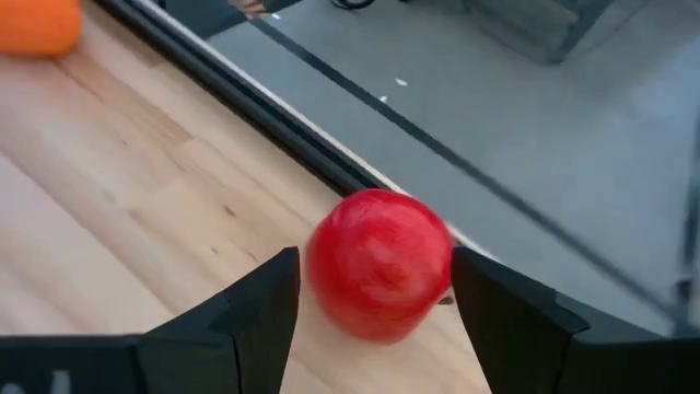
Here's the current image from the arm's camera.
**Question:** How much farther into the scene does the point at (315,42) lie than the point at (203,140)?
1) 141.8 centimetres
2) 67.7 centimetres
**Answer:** 1)

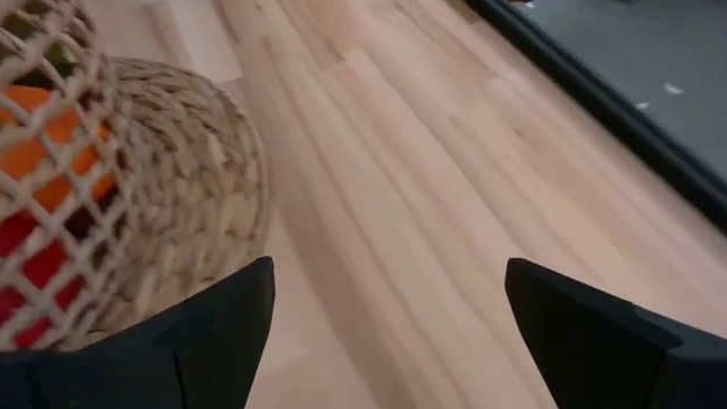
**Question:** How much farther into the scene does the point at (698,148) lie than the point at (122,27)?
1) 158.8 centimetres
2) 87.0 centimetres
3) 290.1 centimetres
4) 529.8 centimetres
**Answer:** 2)

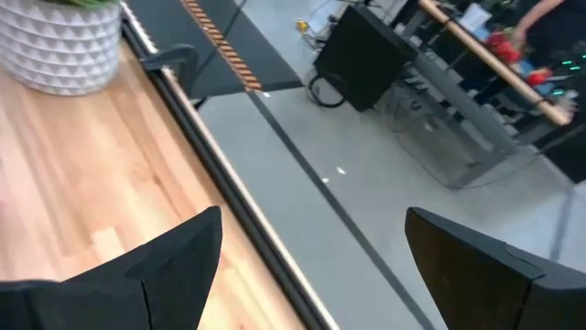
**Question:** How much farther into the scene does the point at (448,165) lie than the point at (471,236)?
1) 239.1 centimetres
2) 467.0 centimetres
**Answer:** 1)

